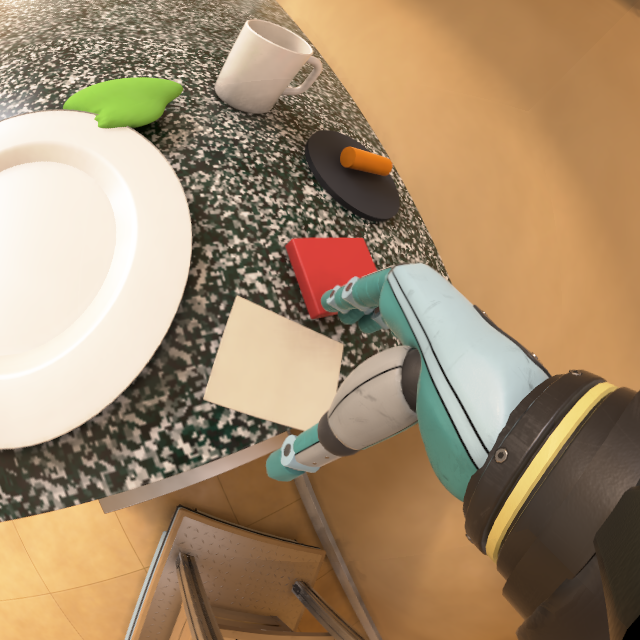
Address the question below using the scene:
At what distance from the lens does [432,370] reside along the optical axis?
3.32 inches

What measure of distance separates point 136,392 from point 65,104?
0.26 metres

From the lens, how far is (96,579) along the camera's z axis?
1.853 feet

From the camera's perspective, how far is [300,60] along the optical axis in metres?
0.24

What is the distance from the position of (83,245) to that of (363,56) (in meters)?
0.72

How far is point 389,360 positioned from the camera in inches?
3.92

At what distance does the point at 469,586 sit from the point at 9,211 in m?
1.09

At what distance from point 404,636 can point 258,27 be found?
182.2 cm

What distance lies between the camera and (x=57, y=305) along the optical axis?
141 millimetres

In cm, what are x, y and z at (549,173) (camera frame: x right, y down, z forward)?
(34.8, -22.2, 33.9)

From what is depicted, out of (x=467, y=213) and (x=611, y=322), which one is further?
(x=467, y=213)

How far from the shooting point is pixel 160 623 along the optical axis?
511 millimetres

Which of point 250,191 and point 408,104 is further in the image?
point 408,104

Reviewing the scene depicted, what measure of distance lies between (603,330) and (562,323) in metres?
0.07

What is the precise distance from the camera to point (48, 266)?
14.2 cm

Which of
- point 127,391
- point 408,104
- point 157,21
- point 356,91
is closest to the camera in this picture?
point 127,391

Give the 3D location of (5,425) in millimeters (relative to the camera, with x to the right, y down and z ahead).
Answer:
(-167, 56, 95)

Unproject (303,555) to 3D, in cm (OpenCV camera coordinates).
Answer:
(-5.7, 81.9, 85.4)

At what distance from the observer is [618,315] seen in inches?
11.71

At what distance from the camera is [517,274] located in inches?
16.57

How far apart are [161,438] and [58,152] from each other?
9.05 inches

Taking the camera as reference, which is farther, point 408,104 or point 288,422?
point 408,104

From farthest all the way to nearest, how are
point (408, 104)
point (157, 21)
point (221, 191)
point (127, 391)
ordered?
1. point (408, 104)
2. point (157, 21)
3. point (221, 191)
4. point (127, 391)
